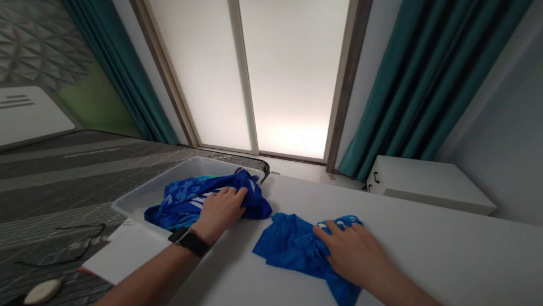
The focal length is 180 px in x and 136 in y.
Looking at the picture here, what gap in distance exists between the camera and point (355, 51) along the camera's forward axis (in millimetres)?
1006

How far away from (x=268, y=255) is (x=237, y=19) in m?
1.741

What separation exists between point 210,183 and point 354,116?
1161 mm

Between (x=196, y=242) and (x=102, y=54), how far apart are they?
2.430 metres

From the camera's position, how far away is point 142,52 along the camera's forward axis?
60.04 inches

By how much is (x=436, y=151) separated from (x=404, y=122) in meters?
0.354

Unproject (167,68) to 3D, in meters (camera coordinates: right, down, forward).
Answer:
(-1.033, -1.108, 1.645)

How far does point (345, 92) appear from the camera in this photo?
121.7 centimetres

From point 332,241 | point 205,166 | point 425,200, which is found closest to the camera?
point 332,241

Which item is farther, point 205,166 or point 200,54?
point 200,54

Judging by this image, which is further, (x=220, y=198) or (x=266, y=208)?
(x=266, y=208)

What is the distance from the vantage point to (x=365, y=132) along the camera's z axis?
1.258m

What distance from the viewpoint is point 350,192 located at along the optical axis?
0.544 m

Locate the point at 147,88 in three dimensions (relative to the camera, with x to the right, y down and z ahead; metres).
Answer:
(-1.338, -0.932, 1.816)

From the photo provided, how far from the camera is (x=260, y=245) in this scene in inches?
16.03

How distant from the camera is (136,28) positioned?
136.3 cm

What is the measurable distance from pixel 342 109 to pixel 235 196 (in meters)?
1.219

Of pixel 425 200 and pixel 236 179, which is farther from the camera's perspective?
pixel 425 200

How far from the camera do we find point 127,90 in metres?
1.811

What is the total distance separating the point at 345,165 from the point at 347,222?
1254 mm

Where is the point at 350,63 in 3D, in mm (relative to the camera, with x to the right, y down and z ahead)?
(496, -740, 1064)

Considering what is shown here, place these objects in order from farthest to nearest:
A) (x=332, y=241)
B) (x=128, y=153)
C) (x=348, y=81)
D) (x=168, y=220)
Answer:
(x=128, y=153)
(x=348, y=81)
(x=168, y=220)
(x=332, y=241)

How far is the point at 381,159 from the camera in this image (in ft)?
4.195
